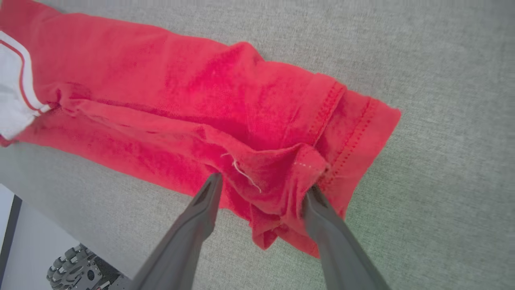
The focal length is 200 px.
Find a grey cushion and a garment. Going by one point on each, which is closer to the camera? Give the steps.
Grey cushion: at (421, 54), depth ≈ 12.1 cm
Garment: at (161, 103), depth ≈ 15.5 cm
Depths: 12.1 < 15.5
Closer to the camera: grey cushion
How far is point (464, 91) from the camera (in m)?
0.114
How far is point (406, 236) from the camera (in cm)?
11.7
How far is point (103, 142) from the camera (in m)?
0.177
